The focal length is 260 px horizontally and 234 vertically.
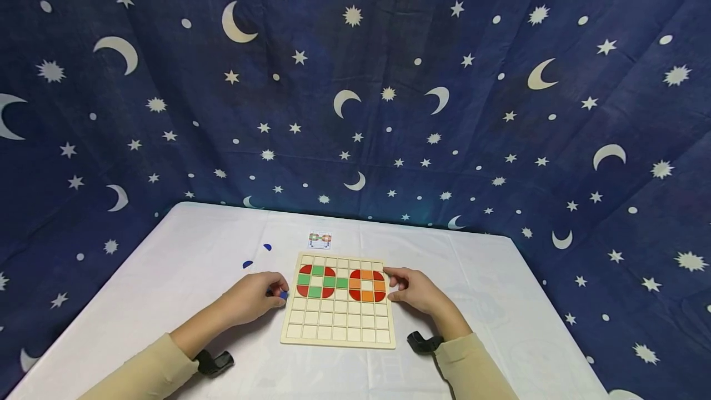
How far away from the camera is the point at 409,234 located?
77.0 centimetres

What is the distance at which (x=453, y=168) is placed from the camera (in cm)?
71.2

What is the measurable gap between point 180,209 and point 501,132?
0.873 meters

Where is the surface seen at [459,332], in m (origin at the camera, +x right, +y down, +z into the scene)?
(0.191, 0.264, 0.468)

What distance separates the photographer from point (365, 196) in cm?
75.9

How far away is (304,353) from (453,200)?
585mm

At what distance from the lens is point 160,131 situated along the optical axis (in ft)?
1.912

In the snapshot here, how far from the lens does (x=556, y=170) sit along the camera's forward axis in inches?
25.60

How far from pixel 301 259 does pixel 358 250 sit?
0.152 metres

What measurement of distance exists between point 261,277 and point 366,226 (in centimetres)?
36.1

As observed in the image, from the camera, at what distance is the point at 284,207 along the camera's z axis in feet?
2.509

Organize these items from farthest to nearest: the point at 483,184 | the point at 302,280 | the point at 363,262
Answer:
the point at 483,184 > the point at 363,262 > the point at 302,280

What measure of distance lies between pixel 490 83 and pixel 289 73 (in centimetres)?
43.9

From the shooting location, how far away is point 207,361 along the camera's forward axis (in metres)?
0.407

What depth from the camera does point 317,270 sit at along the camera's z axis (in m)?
0.610

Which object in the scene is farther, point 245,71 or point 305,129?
point 305,129

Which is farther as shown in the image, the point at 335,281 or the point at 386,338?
the point at 335,281

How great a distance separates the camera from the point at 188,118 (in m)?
0.576

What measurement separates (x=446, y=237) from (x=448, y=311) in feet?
1.068

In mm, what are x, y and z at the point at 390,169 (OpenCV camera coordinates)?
(104, -95, 714)

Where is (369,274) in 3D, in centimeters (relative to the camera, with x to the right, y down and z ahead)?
(3.8, 19.8, 62.6)

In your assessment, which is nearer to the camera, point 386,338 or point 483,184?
point 386,338

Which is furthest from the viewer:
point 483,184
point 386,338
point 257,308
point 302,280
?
point 483,184
